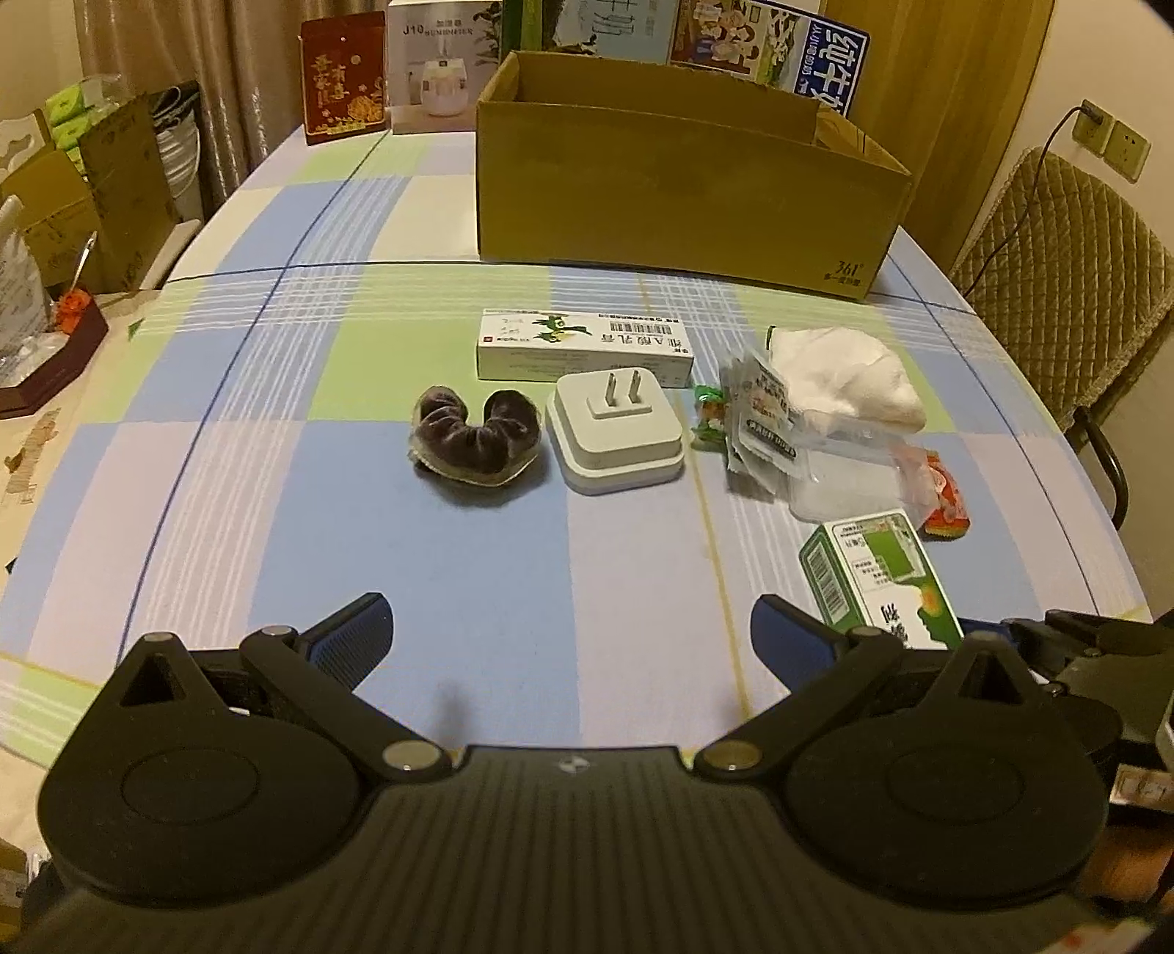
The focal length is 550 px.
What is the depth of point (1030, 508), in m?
0.290
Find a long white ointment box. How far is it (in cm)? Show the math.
Location: (584, 349)
Opposite edges: (476, 344), (692, 352)
Apparent span = √((692 - 476)² + (352 - 344)²) = 216 px
Actual span ≈ 12.3 cm
Depth = focal length · actual span / apparent span = 550 · 12.3 / 216 = 31.3 cm
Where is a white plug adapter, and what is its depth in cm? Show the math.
Location: (615, 434)
Opposite edges: (554, 439), (678, 419)
Apparent span = √((678 - 554)² + (439 - 419)²) = 126 px
Actual span ≈ 6.3 cm
Depth = focal length · actual span / apparent span = 550 · 6.3 / 126 = 27.5 cm
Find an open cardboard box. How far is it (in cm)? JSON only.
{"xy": [683, 191], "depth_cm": 34.9}
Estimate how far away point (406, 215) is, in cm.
43.9
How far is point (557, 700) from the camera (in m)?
0.204
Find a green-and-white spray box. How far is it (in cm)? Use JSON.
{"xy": [881, 588], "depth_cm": 21.1}
